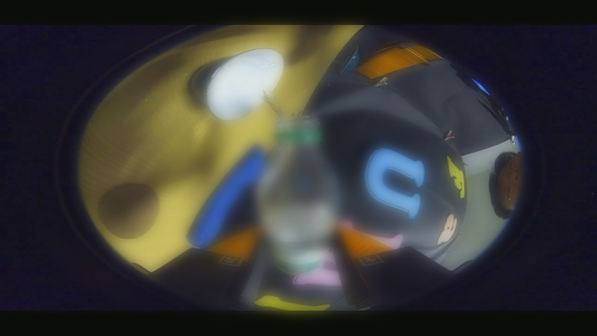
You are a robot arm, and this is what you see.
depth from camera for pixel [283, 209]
approx. 9.8 centimeters
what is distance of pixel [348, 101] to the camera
approx. 56.4 centimeters
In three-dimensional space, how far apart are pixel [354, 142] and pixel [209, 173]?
approx. 57.0 centimeters
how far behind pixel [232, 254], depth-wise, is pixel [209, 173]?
approx. 12.0 centimeters
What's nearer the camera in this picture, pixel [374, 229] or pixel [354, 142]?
pixel [374, 229]
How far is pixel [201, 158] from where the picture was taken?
approx. 15.7 centimeters
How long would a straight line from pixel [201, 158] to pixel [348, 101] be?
approx. 68.9 centimeters
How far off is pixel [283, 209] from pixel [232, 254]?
approx. 5.7 centimeters
